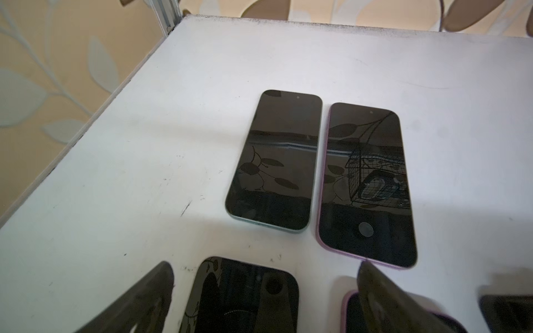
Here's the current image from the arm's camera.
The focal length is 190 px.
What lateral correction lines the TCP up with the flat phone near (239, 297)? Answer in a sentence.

The side offset from the fingertips to the flat phone near (239, 297) works out to 1.7 cm to the left.

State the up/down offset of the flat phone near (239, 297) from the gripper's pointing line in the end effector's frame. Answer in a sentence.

The up/down move of the end effector in its own frame that lines it up with the flat phone near (239, 297) is 3.9 cm down.

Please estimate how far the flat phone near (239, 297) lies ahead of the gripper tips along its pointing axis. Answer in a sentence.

Projected onto the approach axis, the distance from the fingertips to the flat phone near (239, 297) comes to 1.0 cm.

